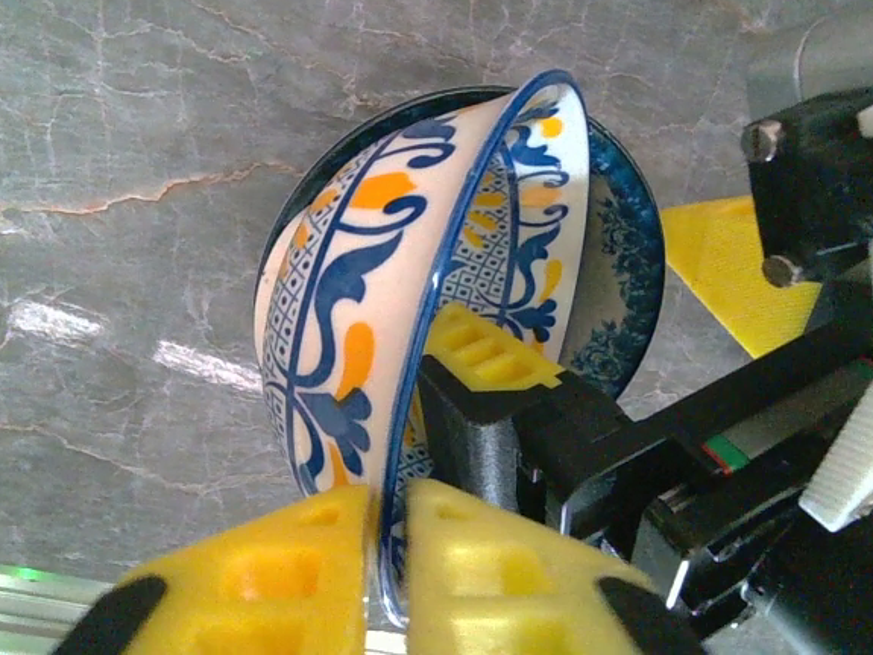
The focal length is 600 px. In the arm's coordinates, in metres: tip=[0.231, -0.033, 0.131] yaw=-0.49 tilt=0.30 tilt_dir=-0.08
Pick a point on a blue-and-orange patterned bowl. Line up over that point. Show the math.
Blue-and-orange patterned bowl: pixel (346, 307)
Going straight down, the gripper lands at: (391, 512)
Error right in the image: about -0.003 m
Error up in the image: about 0.029 m
Image right, in the arm's axes = (cos(yaw), sin(yaw)) = (cos(-0.49), sin(-0.49)) = (0.882, -0.471)
Image up, in the arm's axes = (-sin(yaw), cos(yaw)) = (0.471, 0.882)
Move = error right * image right + error up * image up = -0.003 * (0.882, -0.471) + 0.029 * (0.471, 0.882) = (0.011, 0.027) m
Goal = tip + move = (0.231, -0.033) + (0.011, 0.027) = (0.242, -0.006) m
Length of the move = sqrt(0.011^2 + 0.027^2) = 0.029 m
Lined up already (within 0.02 m)? 0.029 >= 0.02, so no
